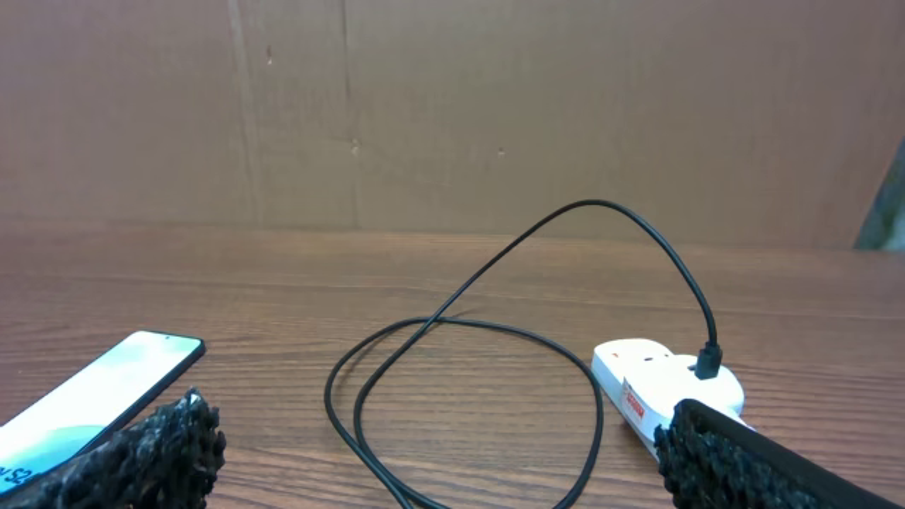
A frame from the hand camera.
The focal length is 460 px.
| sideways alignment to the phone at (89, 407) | Left by 26.3 centimetres. |
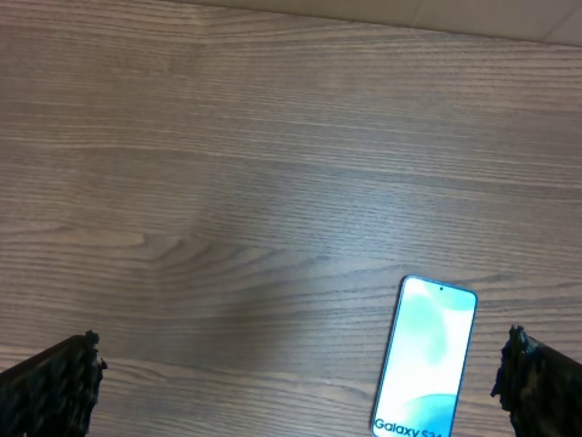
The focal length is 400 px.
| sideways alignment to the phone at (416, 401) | Right by 12.4 centimetres. |
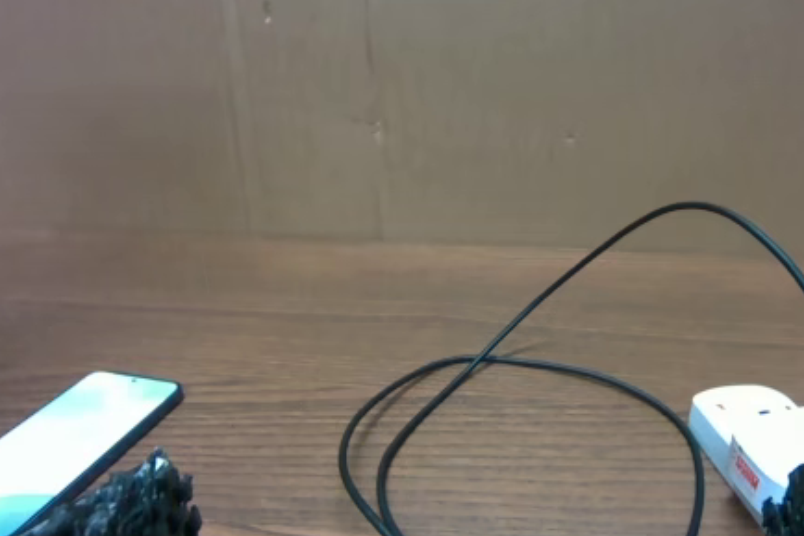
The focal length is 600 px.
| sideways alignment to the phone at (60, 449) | Left by 25.5 centimetres. |
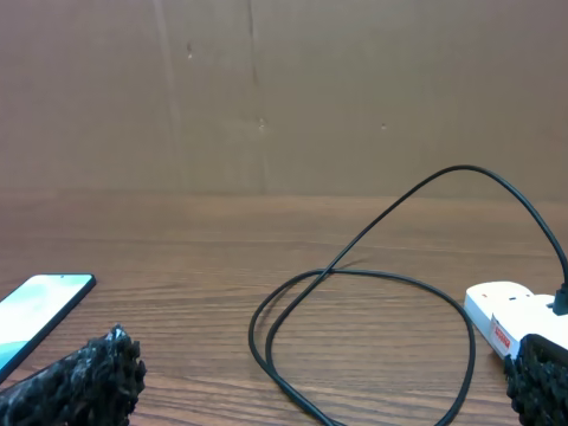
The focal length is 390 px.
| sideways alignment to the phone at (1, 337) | Left by 30.0 centimetres. |
